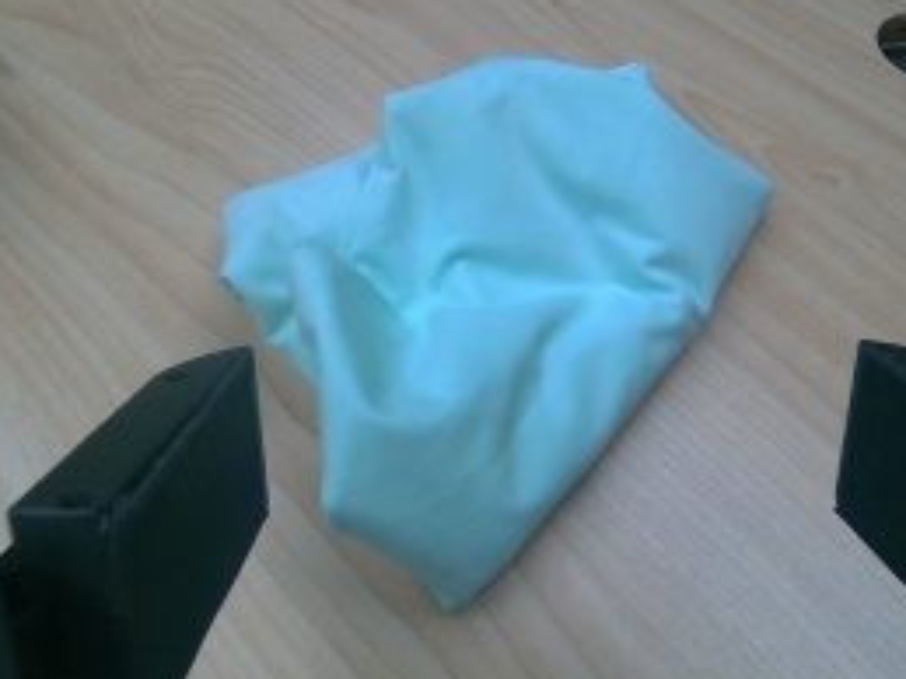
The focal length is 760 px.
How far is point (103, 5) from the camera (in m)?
0.313
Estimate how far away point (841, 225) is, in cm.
25.0
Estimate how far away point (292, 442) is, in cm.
20.4
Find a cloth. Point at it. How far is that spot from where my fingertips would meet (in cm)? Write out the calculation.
Where the fingertips would meet: pixel (541, 376), depth ≈ 11.2 cm
Cloth: pixel (494, 313), depth ≈ 19.7 cm
Forward = object depth - fingertip depth = 19.7 - 11.2 = 8.5 cm
Right of the fingertips ≈ -0.5 cm
Down from the fingertips ≈ -1.1 cm
Distance = sqrt(forward^2 + right^2 + down^2) = sqrt(8.5^2 + (-0.5)^2 + (-1.1)^2) = 8.6 cm
